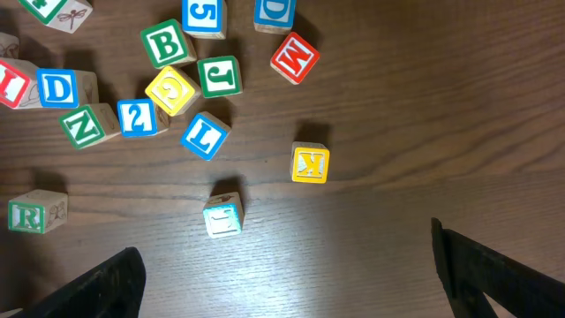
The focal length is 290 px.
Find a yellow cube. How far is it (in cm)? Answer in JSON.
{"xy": [173, 91], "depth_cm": 23.1}
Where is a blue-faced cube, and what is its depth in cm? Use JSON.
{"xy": [222, 211], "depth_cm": 25.4}
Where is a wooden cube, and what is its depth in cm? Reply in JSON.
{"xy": [38, 210], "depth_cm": 24.8}
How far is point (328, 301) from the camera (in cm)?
31.4
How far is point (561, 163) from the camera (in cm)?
28.9
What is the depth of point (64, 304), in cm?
6.3
